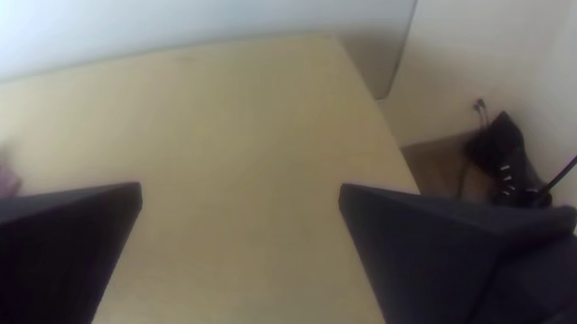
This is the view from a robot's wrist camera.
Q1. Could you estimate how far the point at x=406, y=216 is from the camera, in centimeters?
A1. Maybe 7.5 centimeters.

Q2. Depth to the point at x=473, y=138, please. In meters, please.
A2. Maybe 1.470 meters.

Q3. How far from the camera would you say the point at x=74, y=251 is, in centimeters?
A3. The camera is 6.3 centimeters from the point at x=74, y=251.

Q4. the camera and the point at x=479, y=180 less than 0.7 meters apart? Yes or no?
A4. No.

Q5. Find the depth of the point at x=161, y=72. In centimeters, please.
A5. About 53.5 centimeters from the camera.

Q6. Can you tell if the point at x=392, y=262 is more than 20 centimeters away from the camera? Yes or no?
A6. No.

